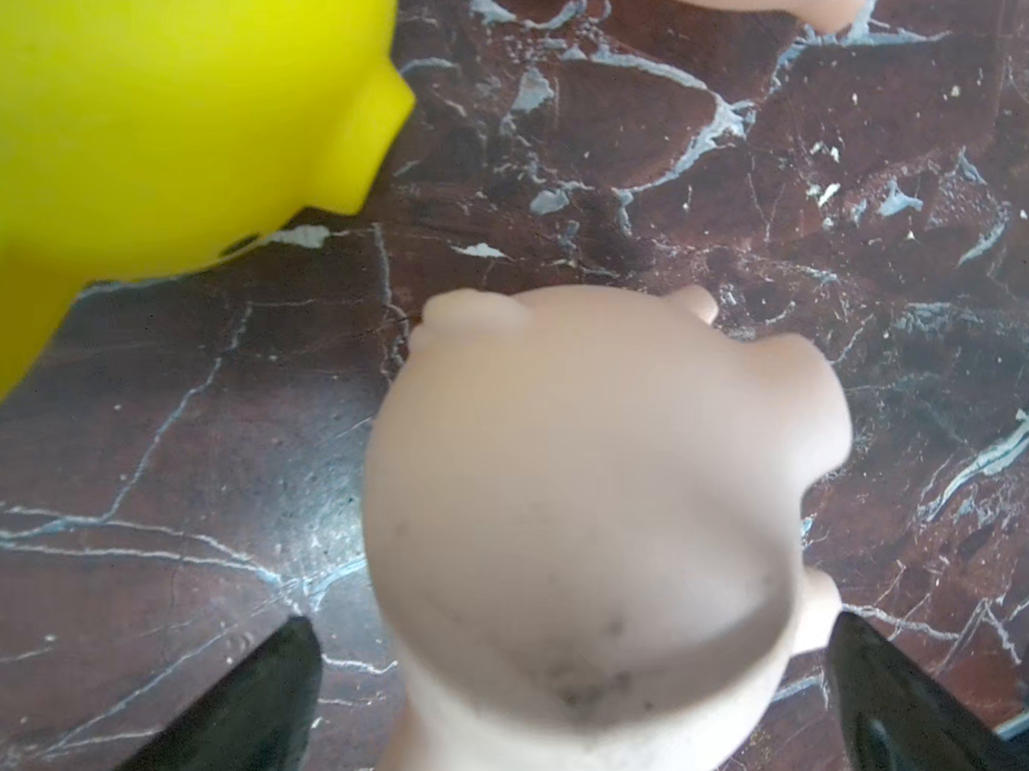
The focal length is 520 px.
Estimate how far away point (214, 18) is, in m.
0.065
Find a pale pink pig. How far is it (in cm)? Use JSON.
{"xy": [593, 522], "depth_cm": 8.3}
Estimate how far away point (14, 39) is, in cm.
5.5
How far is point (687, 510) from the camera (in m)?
0.085
